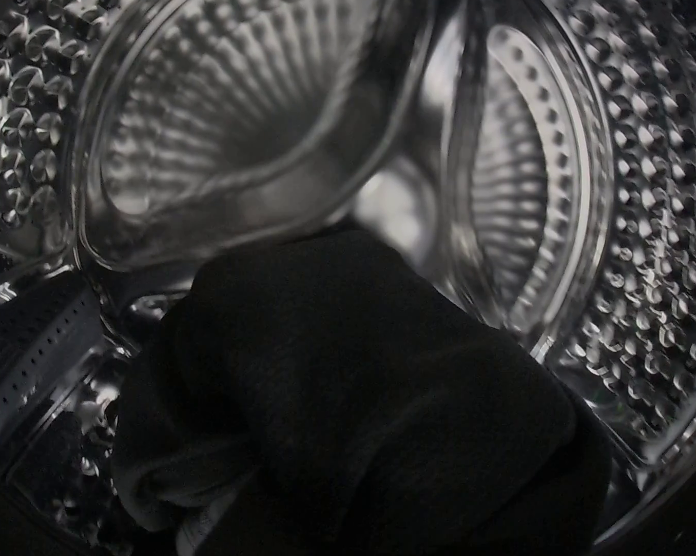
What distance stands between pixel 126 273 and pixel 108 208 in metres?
0.06

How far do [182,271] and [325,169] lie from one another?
13.2cm

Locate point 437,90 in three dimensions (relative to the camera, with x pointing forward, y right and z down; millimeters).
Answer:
(143, 59, -120)

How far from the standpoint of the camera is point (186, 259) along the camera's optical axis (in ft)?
0.59

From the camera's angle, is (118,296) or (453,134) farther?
(118,296)

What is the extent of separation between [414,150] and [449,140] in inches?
0.95

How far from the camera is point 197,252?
176 mm

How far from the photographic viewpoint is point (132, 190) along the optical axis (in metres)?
0.16

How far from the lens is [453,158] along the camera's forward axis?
0.521ft

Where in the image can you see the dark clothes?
(339, 405)

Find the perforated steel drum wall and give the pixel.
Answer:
(666,169)

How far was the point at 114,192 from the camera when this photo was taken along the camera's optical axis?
157mm

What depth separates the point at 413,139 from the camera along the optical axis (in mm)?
151

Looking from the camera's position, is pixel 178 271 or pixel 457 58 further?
pixel 178 271

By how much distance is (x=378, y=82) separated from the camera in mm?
140

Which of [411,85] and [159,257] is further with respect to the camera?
[159,257]

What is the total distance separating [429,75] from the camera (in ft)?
0.46

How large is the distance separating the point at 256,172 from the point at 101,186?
0.14m

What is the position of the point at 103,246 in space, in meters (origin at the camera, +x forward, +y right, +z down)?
(0.169, -0.201, -0.021)
